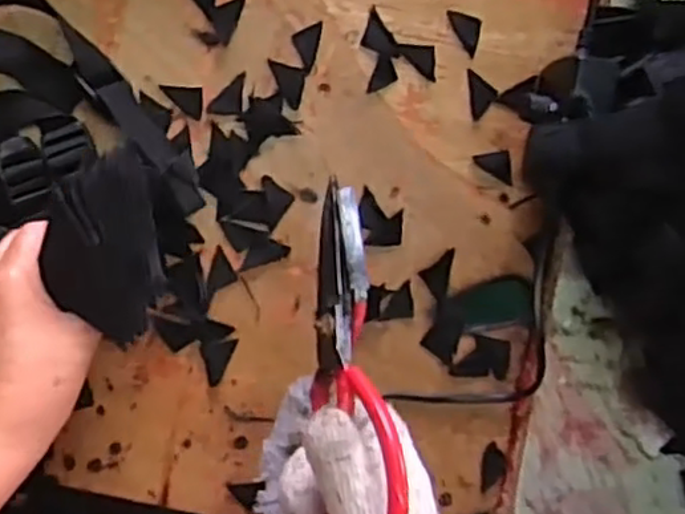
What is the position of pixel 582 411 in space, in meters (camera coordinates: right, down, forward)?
(0.144, 0.094, 0.552)

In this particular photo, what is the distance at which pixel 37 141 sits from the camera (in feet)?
1.565

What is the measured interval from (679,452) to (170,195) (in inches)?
13.92

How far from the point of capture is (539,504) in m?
0.547

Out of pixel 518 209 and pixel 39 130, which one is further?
pixel 518 209

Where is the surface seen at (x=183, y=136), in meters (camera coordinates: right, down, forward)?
(-0.098, -0.075, 0.499)

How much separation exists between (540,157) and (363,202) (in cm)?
11.0

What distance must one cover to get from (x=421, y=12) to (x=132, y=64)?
0.184 meters

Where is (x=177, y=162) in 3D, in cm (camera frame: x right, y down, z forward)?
(-9.8, -5.6, 47.7)

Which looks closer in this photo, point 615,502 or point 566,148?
point 566,148

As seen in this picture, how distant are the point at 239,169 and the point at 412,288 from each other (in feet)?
0.434

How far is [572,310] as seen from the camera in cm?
54.7

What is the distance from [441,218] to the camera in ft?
1.761

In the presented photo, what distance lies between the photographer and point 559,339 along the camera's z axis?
1.789ft

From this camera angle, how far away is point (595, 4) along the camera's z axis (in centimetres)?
52.9

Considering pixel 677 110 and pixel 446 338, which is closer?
pixel 677 110

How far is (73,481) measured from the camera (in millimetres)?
495

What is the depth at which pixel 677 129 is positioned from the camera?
47.5cm

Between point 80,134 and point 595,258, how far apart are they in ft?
1.033

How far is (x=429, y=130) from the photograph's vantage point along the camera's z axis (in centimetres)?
53.5

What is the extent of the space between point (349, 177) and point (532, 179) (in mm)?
114
